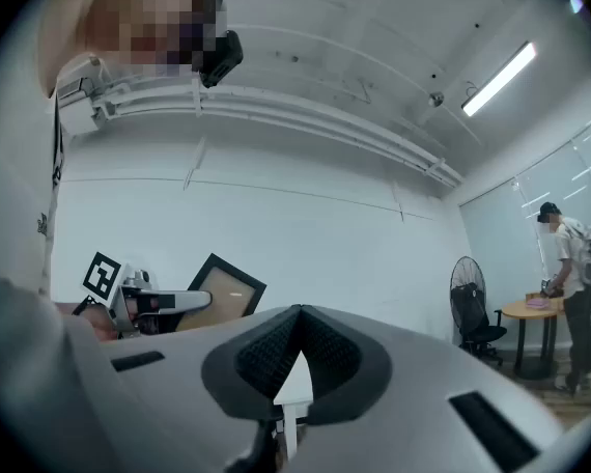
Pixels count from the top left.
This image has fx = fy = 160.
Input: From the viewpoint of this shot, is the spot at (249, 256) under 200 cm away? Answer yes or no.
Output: yes
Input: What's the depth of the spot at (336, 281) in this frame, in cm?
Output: approximately 135.7 cm
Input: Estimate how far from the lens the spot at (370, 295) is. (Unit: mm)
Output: approximately 1389 mm
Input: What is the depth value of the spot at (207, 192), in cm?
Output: approximately 133.0 cm
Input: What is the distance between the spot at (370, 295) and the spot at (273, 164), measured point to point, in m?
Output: approximately 1.681 m
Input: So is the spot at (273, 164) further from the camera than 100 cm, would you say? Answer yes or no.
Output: yes
